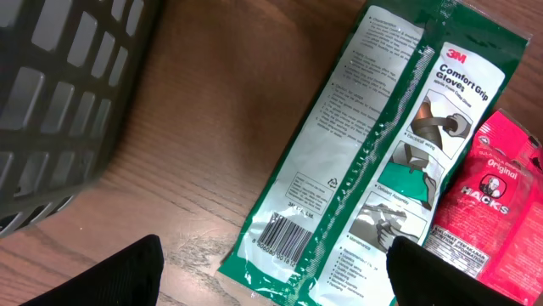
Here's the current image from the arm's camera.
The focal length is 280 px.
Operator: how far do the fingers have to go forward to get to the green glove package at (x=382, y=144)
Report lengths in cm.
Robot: 13.5 centimetres.
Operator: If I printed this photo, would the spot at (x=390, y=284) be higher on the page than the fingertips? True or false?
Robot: False.
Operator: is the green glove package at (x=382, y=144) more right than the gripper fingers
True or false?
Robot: True.
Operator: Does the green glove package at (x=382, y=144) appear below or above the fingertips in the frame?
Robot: Above.
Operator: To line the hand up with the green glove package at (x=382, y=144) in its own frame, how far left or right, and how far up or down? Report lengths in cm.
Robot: Right 9.0 centimetres, down 2.0 centimetres.
